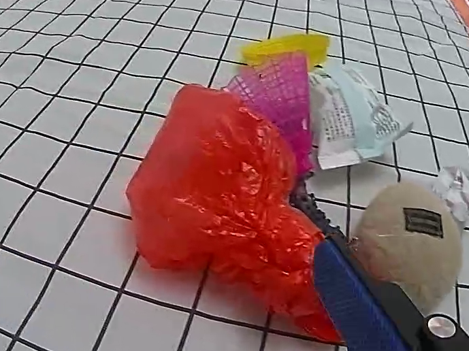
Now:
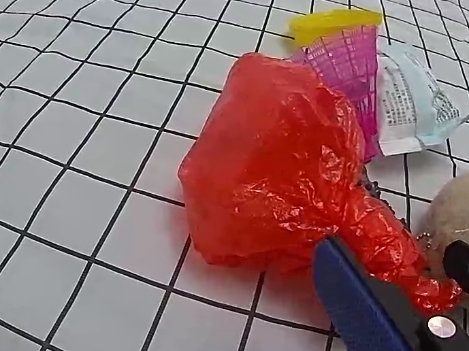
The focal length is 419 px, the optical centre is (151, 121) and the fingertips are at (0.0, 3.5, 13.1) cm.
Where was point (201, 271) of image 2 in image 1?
[149, 275]
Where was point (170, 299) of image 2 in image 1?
[121, 299]
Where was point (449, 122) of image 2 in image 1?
[390, 134]
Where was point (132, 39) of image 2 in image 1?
[98, 73]
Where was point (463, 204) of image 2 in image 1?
[390, 211]
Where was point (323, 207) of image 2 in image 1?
[244, 216]
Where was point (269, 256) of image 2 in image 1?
[205, 261]
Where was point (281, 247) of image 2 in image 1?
[208, 251]
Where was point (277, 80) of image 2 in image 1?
[205, 107]
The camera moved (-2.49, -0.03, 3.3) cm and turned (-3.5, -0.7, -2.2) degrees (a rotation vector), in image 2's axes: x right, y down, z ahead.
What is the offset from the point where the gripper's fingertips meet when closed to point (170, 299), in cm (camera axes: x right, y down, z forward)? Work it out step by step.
Match in image 1: (121, 299)
Lens distortion: too large to triangulate
Depth ~ 17.6 cm
Right of the camera ~ 0.8 cm
Down from the camera ~ 8.0 cm
Offset = (right, down, depth) - fingertips = (0.8, 8.0, 17.6) - (0.0, 3.5, 13.1) = (0.8, 4.5, 4.5) cm
Between the fingers? no
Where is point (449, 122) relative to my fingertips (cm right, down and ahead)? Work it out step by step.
Match in image 1: (390, 134)
Lens distortion: too large to triangulate
Depth ~ 21.6 cm
Right of the camera ~ 18.9 cm
Down from the camera ~ 0.0 cm
Offset = (right, down, depth) - fingertips = (18.9, 0.0, 21.6) - (0.0, 3.5, 13.1) = (18.9, -3.5, 8.5) cm
Between the fingers? no
